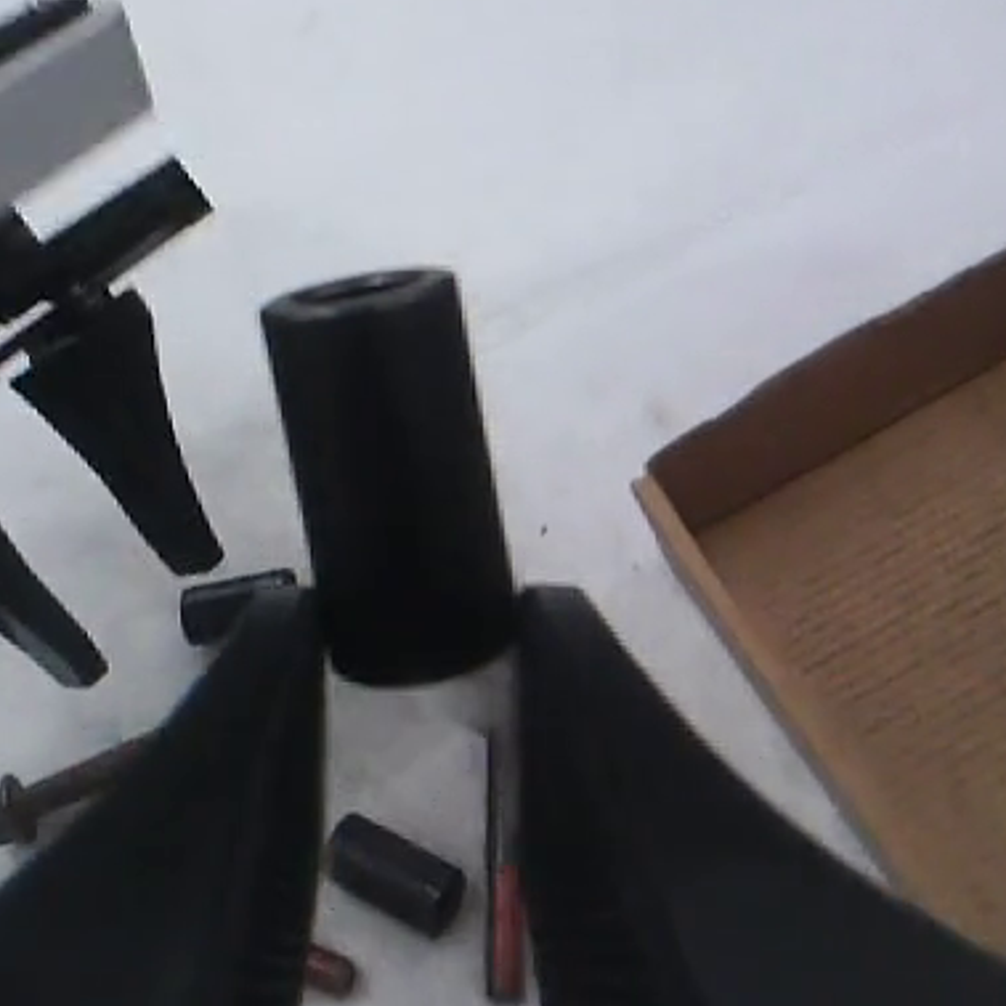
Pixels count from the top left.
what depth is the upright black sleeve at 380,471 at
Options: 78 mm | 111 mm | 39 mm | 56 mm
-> 111 mm
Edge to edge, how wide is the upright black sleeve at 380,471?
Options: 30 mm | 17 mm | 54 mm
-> 17 mm
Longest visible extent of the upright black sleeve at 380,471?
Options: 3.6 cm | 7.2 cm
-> 3.6 cm
